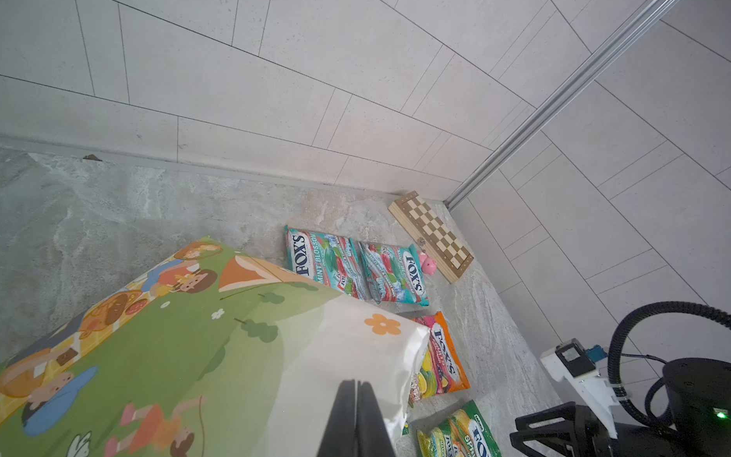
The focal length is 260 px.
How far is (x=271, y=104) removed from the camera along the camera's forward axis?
453 mm

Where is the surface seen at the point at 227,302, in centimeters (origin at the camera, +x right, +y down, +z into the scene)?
(-11.1, 5.6, 20.0)

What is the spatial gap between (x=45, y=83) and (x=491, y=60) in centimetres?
71.4

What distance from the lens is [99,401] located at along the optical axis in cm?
15.4

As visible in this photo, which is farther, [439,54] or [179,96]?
[439,54]

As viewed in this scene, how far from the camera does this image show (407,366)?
5.43 inches

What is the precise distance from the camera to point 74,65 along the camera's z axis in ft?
1.036

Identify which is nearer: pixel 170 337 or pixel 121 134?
pixel 170 337

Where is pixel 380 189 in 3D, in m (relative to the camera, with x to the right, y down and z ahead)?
(0.038, -0.099, 0.757)

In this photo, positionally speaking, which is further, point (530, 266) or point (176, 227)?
point (530, 266)

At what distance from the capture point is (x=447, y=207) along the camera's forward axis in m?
0.941

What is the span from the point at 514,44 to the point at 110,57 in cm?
66.9

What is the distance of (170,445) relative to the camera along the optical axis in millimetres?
126

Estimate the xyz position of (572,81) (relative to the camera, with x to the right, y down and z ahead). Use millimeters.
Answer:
(504, -335, 689)

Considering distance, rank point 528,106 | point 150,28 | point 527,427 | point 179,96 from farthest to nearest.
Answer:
point 528,106, point 179,96, point 527,427, point 150,28

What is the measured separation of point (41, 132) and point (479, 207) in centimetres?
98.4

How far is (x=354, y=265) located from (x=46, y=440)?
16.43 inches

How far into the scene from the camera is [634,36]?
2.041 feet

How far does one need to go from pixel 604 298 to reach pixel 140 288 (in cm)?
88.2

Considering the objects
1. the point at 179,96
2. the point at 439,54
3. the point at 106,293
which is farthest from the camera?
the point at 439,54

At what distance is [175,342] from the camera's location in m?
0.179

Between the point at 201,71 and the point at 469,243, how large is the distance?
0.830 m

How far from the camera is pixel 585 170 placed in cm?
67.9
